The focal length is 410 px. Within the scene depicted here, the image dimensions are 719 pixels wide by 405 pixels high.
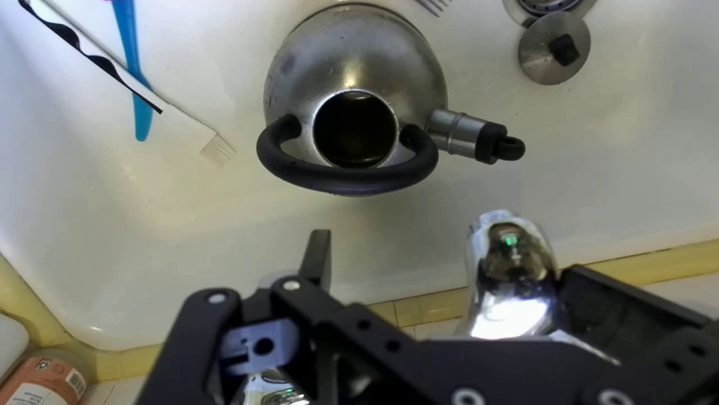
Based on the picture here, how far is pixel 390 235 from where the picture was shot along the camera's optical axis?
1.532 feet

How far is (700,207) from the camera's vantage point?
396 millimetres

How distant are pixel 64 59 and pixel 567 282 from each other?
20.44 inches

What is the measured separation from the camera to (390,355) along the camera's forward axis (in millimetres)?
82

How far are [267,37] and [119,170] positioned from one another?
0.248 metres

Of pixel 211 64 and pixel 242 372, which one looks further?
pixel 211 64

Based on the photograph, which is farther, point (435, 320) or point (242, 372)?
point (435, 320)

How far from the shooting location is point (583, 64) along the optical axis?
45.6cm

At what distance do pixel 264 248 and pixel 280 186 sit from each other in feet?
0.270

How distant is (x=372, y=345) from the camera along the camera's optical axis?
8.5cm

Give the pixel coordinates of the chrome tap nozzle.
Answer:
(508, 270)

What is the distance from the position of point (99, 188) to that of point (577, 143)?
572 mm

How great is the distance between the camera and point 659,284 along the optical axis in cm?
38.8

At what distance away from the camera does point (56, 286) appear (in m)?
0.424

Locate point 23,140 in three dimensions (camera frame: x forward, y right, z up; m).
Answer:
(0.411, -0.337, 0.063)

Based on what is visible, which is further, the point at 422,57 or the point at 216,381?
the point at 422,57

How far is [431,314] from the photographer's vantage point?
41.3 cm

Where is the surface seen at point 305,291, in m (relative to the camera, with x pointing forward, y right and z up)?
(0.113, -0.015, -0.024)
